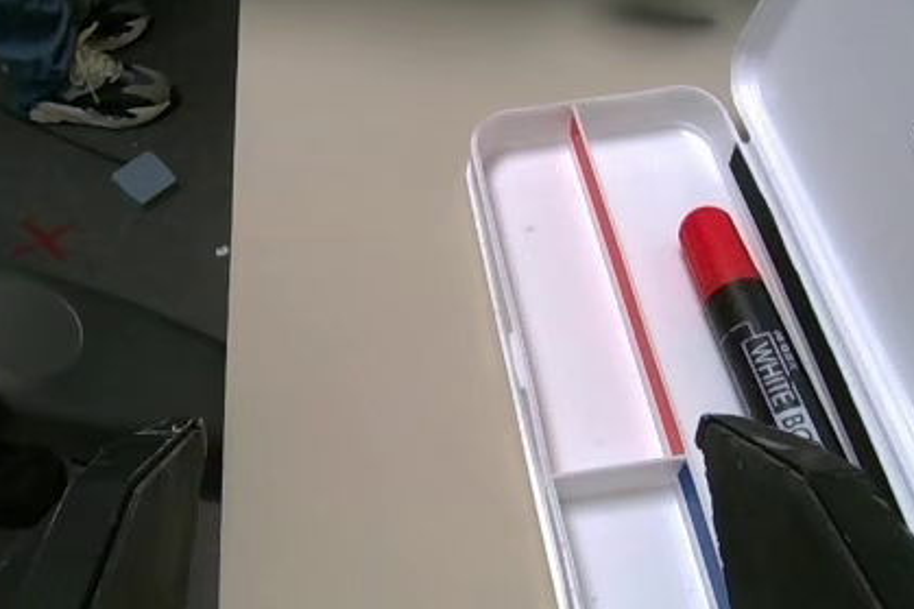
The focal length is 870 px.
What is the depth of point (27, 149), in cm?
139.0
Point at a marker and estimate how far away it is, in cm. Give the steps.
Pixel: (775, 387)
Edges: (725, 353), (782, 326)
Span in pixels = sqrt((782 - 725)^2 + (353 - 326)^2) = 63 px
Physical span: about 1.7 cm
Distance = focal length * physical span / span in pixels = 870 * 1.7 / 63 = 23.5 cm
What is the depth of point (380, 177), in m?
0.30
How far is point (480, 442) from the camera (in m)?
0.24
